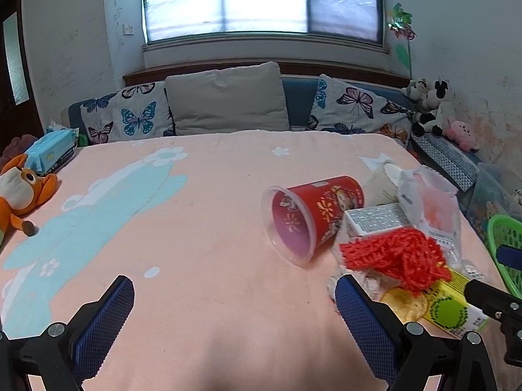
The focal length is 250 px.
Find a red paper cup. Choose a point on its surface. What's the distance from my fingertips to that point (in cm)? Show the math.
Where the fingertips would meet: at (231, 272), depth ≈ 13.1 cm
Red paper cup: at (290, 226), depth ≈ 29.6 cm
Ahead = object depth - fingertip depth = 29.6 - 13.1 = 16.5 cm
Right of the fingertips ≈ 7.0 cm
Down from the fingertips ≈ -1.2 cm
Distance = sqrt(ahead^2 + right^2 + down^2) = sqrt(16.5^2 + 7.0^2 + (-1.2)^2) = 18.0 cm
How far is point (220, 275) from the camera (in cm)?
27.6
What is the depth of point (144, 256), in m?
0.305
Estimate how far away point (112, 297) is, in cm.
8.6
